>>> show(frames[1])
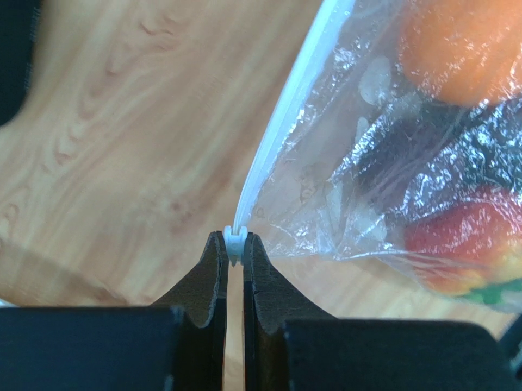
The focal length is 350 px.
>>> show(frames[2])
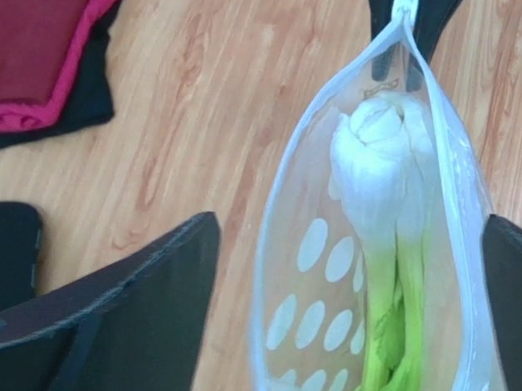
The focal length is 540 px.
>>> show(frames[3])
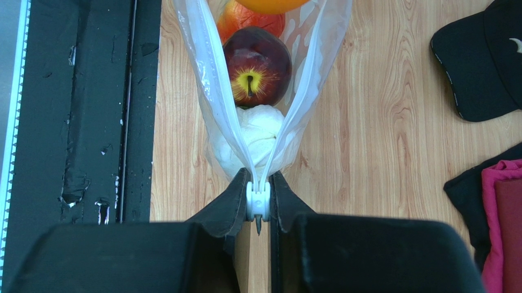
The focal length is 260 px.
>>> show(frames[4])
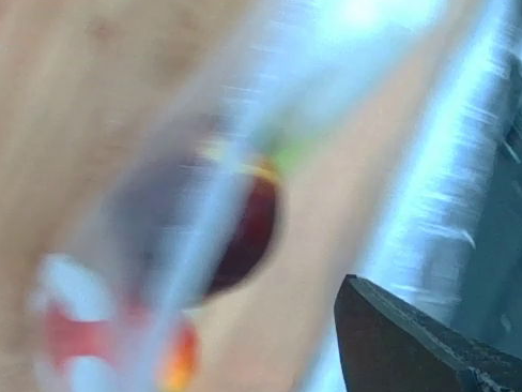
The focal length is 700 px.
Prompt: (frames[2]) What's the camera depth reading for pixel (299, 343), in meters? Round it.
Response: Around 0.24 meters.

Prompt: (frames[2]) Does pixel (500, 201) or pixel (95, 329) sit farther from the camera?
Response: Pixel (500, 201) is more distant.

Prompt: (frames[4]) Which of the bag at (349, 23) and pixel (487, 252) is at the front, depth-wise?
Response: It's the bag at (349, 23).

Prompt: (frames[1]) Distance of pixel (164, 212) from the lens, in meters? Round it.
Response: It's roughly 0.27 meters from the lens.

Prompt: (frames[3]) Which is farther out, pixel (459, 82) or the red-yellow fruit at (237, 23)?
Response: I'd go with pixel (459, 82).

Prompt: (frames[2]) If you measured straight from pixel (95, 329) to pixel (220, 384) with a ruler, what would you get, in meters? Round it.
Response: Approximately 0.40 meters.

